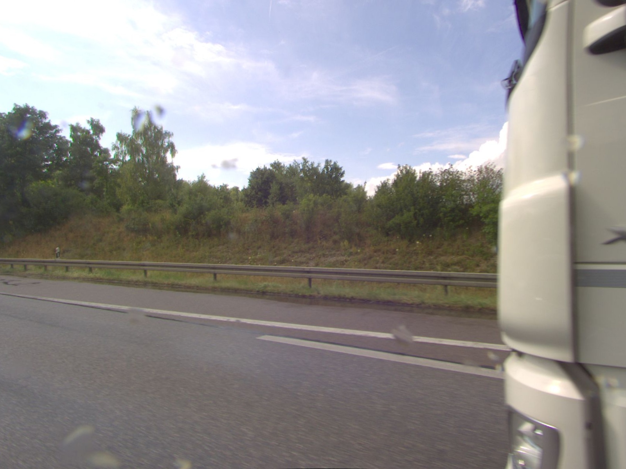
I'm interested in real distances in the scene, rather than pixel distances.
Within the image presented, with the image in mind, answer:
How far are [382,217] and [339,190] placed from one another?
24.1 m

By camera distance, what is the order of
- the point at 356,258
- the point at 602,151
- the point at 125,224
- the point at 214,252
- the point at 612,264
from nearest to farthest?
the point at 602,151
the point at 612,264
the point at 356,258
the point at 214,252
the point at 125,224

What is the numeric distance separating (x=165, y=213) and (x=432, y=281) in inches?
1005

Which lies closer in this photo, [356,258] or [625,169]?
[625,169]

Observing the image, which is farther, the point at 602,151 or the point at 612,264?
the point at 612,264

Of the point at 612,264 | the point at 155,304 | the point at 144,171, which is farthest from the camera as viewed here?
the point at 144,171

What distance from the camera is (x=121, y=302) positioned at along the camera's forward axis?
10.0 meters

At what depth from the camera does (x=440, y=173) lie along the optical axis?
18.5 metres

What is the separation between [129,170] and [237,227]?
1578 inches

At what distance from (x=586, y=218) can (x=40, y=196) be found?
3893 cm

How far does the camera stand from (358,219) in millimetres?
19544

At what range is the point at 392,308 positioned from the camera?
9.60 m

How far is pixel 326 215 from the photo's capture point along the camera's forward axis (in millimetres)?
21399

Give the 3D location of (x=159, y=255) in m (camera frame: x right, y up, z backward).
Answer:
(-9.62, -1.24, -24.41)

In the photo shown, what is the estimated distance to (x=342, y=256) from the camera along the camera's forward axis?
18107 millimetres

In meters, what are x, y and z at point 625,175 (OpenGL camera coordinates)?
(1.00, 0.18, -1.20)

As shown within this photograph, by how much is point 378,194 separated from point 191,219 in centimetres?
1293

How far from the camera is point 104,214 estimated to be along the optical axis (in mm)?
33618

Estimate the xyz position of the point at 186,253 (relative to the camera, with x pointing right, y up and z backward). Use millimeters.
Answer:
(-7619, -1089, -23415)

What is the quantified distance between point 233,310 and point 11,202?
3459 centimetres

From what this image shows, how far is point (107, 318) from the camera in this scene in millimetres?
7807

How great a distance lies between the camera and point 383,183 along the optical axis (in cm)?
2043
